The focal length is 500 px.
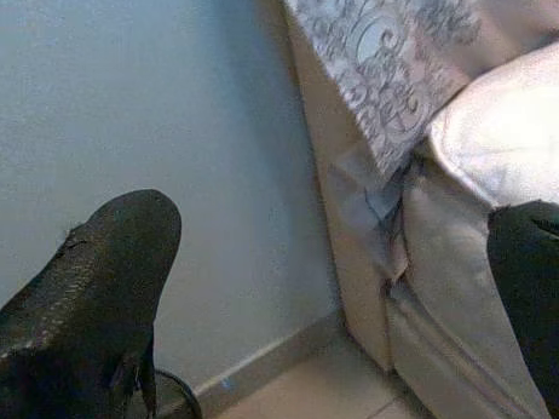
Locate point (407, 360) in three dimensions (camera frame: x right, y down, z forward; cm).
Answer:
(21.4, 25.1, 83.3)

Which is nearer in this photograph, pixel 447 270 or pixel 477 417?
pixel 447 270

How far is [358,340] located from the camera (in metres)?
0.936

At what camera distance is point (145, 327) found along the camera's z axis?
84mm

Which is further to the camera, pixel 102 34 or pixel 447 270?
pixel 447 270

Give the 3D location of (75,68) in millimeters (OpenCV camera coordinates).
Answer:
(-226, -157, 543)

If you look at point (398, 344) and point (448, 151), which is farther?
point (398, 344)

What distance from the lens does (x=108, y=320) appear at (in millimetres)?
71

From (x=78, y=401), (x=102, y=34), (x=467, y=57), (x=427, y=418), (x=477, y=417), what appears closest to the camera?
(x=78, y=401)

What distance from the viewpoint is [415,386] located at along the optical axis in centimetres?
84.8

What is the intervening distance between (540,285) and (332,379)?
0.895 m

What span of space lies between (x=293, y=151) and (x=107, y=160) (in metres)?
0.254

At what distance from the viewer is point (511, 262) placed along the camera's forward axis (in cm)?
8.9

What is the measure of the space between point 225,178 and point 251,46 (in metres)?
0.185

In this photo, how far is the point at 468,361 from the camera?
2.221 ft

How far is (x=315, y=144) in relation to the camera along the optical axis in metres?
0.667

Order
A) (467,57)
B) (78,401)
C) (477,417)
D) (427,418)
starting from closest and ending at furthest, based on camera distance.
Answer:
(78,401), (467,57), (477,417), (427,418)

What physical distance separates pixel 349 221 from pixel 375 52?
24.8cm

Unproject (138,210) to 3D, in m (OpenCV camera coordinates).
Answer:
(-0.025, 0.000, 0.089)

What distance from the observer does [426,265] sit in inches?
25.97

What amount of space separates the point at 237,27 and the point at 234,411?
0.673 metres

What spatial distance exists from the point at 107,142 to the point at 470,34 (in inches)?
18.34

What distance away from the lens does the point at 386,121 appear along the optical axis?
1.734ft
